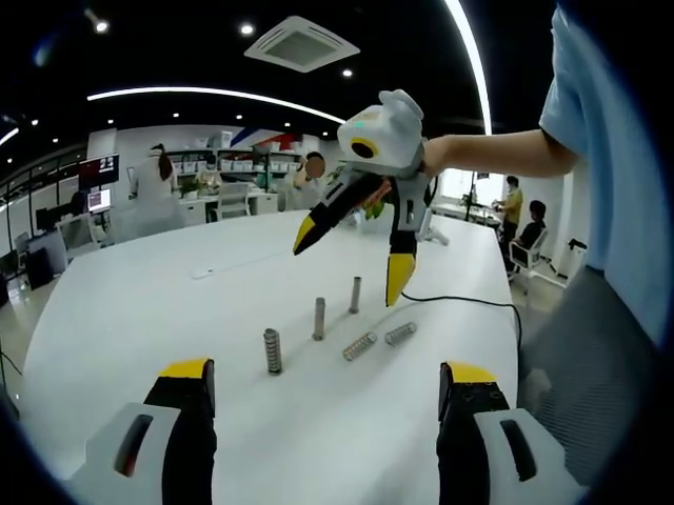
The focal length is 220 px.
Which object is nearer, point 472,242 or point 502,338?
point 502,338

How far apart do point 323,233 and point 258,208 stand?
321.3 cm

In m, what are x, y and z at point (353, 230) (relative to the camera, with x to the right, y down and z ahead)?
(0.090, -0.125, 0.892)

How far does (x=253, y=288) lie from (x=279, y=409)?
0.260m

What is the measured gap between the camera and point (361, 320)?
322mm

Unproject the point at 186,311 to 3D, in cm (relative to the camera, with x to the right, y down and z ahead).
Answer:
(-23.3, 8.1, 29.9)

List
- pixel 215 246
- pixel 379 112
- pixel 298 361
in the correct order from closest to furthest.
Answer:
pixel 379 112
pixel 298 361
pixel 215 246

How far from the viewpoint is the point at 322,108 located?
14.795ft

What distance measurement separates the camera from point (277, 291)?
0.390 m

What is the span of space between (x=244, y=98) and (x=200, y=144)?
167.6 cm

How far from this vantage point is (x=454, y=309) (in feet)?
1.148

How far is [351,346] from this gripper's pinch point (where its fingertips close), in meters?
0.145

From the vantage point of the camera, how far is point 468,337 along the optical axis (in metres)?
0.275

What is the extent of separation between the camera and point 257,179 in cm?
419.0

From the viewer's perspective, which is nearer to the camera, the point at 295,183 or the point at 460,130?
the point at 295,183

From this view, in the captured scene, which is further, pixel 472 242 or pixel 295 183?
pixel 295 183

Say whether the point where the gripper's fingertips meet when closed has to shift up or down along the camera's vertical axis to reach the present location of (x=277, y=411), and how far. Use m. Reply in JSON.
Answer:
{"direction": "down", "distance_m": 0.081}

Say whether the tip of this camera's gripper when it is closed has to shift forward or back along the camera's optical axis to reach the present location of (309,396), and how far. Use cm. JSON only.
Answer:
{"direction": "forward", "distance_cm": 7.5}

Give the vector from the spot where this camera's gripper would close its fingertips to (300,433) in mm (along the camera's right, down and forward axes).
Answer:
(-30, 89, 32)

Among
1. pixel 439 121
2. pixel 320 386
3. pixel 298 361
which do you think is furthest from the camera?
pixel 439 121

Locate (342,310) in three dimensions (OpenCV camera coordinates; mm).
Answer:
(18, 77, 345)

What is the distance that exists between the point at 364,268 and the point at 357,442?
15.83 inches

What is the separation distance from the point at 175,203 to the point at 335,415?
1283mm

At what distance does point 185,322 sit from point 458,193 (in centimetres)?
562.1

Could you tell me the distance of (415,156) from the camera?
0.611 ft

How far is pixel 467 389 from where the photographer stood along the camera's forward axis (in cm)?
7.0

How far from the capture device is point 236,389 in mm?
185
